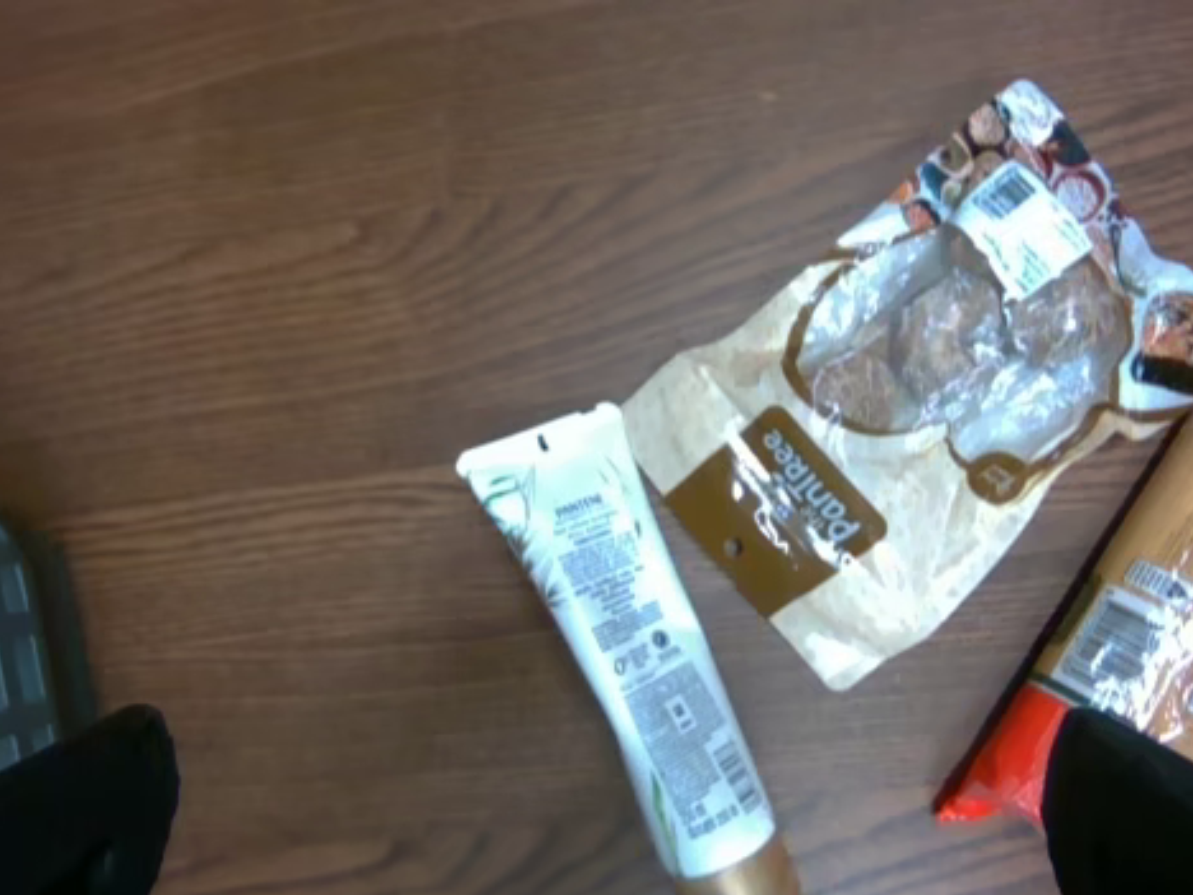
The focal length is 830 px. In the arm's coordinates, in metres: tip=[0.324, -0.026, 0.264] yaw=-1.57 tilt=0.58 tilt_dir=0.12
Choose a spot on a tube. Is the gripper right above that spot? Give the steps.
Tube: at (556, 485)
Where the gripper would land: (641, 618)
Error right in the image ≈ -0.035 m
Error up in the image ≈ 0.054 m
Image right, in the arm's axes = (cos(yaw), sin(yaw)) = (cos(-1.57), sin(-1.57)) = (0.001, -1.000)
Image up, in the arm's axes = (-sin(yaw), cos(yaw)) = (1.000, 0.001)
Move = error right * image right + error up * image up = -0.035 * (0.001, -1.000) + 0.054 * (1.000, 0.001) = (0.054, 0.035) m
Target = tip + move = (0.324, -0.026) + (0.054, 0.035) = (0.378, 0.009) m
Distance to move = sqrt(0.054^2 + 0.035^2) = 0.064 m
Lined up (within 0.02 m)? 0.064 >= 0.02, so no
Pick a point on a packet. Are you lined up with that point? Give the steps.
Packet: at (857, 437)
Where the gripper would land: (641, 618)
Error right in the image ≈ 0.087 m
Error up in the image ≈ 0.074 m
Image right, in the arm's axes = (cos(yaw), sin(yaw)) = (cos(-1.57), sin(-1.57)) = (0.001, -1.000)
Image up, in the arm's axes = (-sin(yaw), cos(yaw)) = (1.000, 0.001)
Move = error right * image right + error up * image up = 0.087 * (0.001, -1.000) + 0.074 * (1.000, 0.001) = (0.074, -0.087) m
Target = tip + move = (0.324, -0.026) + (0.074, -0.087) = (0.398, -0.113) m
Distance to move = sqrt(0.074^2 + (-0.087)^2) = 0.114 m
Lined up (within 0.02 m)? 0.114 >= 0.02, so no
